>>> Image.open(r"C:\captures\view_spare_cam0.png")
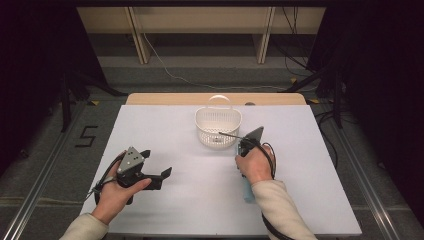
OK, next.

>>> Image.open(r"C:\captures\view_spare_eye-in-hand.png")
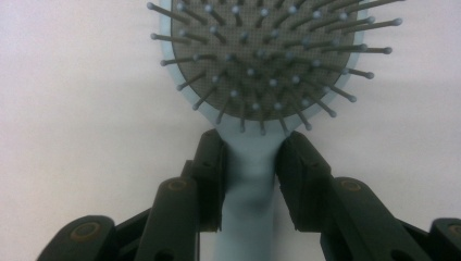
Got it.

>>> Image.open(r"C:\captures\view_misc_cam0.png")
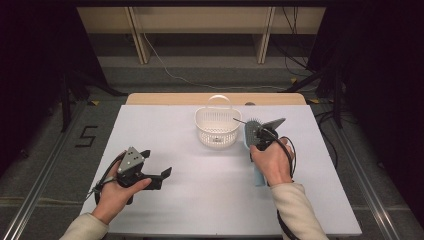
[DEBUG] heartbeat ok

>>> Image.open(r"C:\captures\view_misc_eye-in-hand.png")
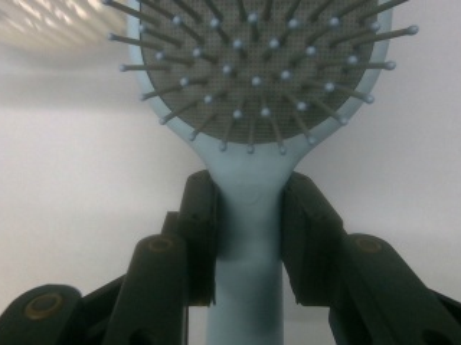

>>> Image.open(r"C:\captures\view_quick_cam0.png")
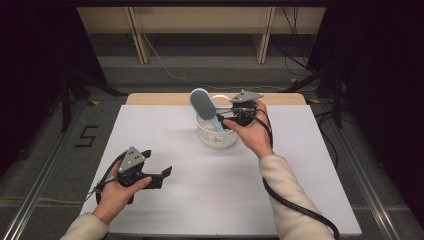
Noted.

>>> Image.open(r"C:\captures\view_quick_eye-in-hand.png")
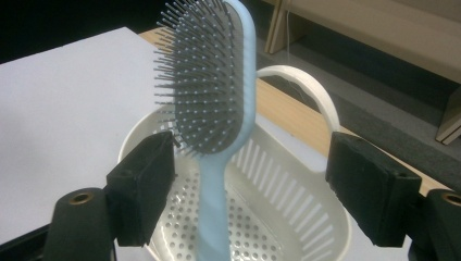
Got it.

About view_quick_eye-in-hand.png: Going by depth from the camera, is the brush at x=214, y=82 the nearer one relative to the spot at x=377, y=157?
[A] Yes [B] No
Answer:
[B]
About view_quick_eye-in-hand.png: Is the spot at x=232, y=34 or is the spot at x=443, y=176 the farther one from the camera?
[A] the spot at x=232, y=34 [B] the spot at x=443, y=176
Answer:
[B]
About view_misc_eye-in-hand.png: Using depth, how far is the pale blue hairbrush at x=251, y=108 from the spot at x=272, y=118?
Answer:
0.5 centimeters
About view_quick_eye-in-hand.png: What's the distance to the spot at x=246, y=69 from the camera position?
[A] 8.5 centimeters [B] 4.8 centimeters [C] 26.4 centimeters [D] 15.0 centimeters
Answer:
[D]
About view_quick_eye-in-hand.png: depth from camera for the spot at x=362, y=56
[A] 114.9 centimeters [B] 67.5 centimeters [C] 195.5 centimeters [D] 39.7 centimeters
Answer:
[C]
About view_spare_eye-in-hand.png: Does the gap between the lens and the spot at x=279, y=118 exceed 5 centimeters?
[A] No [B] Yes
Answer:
[B]
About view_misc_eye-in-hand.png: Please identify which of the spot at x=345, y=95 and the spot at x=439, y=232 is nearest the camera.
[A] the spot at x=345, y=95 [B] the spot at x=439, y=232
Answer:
[A]
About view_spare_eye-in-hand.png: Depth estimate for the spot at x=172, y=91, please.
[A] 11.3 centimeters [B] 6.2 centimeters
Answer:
[A]
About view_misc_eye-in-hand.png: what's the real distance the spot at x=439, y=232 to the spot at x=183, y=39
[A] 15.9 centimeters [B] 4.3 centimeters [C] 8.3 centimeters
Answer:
[A]
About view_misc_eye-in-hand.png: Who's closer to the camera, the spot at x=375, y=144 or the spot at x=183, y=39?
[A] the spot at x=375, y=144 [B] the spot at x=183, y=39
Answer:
[B]
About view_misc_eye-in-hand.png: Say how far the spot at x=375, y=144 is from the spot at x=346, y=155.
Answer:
1.5 centimeters
